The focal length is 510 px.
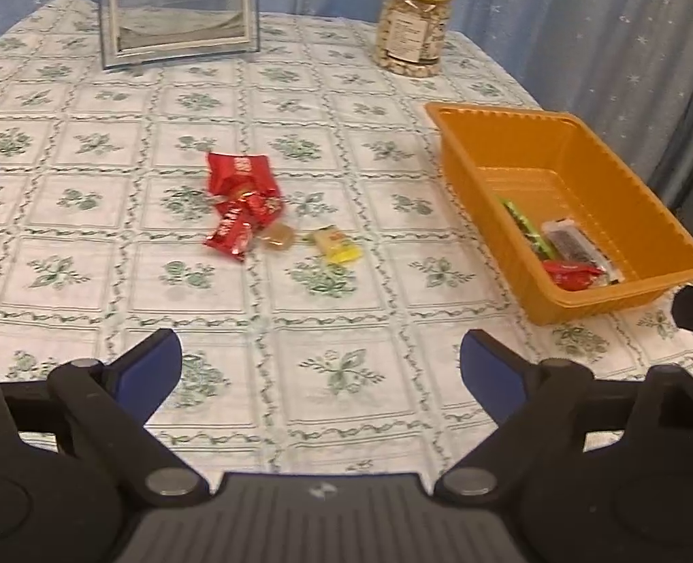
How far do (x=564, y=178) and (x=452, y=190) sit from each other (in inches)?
6.42

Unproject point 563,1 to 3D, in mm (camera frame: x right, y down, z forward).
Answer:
(494, -599, 927)

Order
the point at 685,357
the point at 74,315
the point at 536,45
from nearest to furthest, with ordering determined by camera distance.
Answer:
the point at 74,315 → the point at 685,357 → the point at 536,45

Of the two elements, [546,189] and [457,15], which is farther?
[457,15]

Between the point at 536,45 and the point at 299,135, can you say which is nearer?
the point at 299,135

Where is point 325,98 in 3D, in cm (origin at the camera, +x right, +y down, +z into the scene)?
(-2.4, -22.0, 58.6)

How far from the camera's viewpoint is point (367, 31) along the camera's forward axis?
2.608ft

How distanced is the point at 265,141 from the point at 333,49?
30.2cm

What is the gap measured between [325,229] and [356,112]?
22.8 centimetres

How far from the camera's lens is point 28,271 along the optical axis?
0.332 meters

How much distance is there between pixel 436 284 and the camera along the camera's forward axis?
407mm

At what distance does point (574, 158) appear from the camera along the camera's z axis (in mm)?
542

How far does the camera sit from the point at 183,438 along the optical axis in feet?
0.920

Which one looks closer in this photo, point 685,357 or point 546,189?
point 685,357

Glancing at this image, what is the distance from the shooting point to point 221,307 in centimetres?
35.3

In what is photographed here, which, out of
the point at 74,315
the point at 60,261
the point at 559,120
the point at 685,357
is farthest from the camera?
the point at 559,120

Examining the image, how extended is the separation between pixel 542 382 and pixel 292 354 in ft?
0.837

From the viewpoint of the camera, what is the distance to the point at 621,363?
1.229ft

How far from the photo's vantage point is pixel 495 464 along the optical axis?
69mm

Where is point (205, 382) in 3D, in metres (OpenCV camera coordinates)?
(-0.088, 0.065, 0.310)

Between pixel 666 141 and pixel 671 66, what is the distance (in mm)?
227

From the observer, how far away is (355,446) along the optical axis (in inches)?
11.78

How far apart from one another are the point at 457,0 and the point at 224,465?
0.919 m
